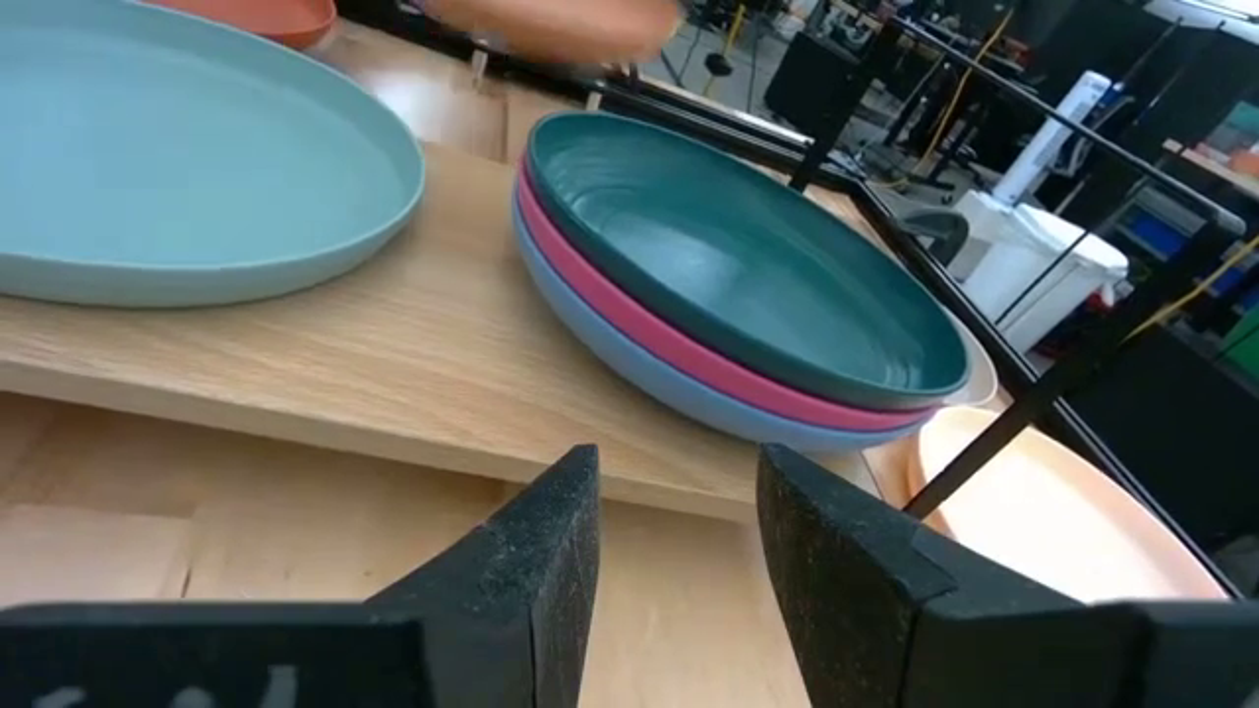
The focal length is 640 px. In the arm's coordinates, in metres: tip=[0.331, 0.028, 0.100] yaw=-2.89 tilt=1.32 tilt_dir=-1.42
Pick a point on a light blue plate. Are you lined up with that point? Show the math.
Light blue plate: pixel (211, 174)
Spot straight below the gripper: (554, 673)
Offset right in the image ≈ -0.152 m
Offset up in the image ≈ 0.152 m
Image right, in the arm's axes = (cos(yaw), sin(yaw)) = (cos(-2.89), sin(-2.89)) = (-0.969, -0.249)
Image up, in the arm's axes = (-sin(yaw), cos(yaw)) = (0.249, -0.969)
Move = offset right * image right + offset up * image up = -0.152 * (-0.969, -0.249) + 0.152 * (0.249, -0.969) = (0.185, -0.109) m
Target = tip + move = (0.331, 0.028) + (0.185, -0.109) = (0.516, -0.081) m
Length of the move = sqrt(0.185^2 + (-0.109)^2) = 0.215 m
Lined up (within 0.02 m)? 0.215 >= 0.02, so no
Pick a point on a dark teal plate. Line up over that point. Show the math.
Dark teal plate: pixel (736, 258)
Spot straight below the gripper: (554, 673)
Offset right in the image ≈ 0.064 m
Offset up in the image ≈ 0.205 m
Image right, in the arm's axes = (cos(yaw), sin(yaw)) = (cos(-2.89), sin(-2.89)) = (-0.969, -0.249)
Image up, in the arm's axes = (-sin(yaw), cos(yaw)) = (0.249, -0.969)
Move = offset right * image right + offset up * image up = 0.064 * (-0.969, -0.249) + 0.205 * (0.249, -0.969) = (-0.011, -0.215) m
Target = tip + move = (0.331, 0.028) + (-0.011, -0.215) = (0.320, -0.187) m
Length of the move = sqrt((-0.011)^2 + (-0.215)^2) = 0.215 m
Lined up before the move (within 0.02 m)? 0.215 >= 0.02, so no
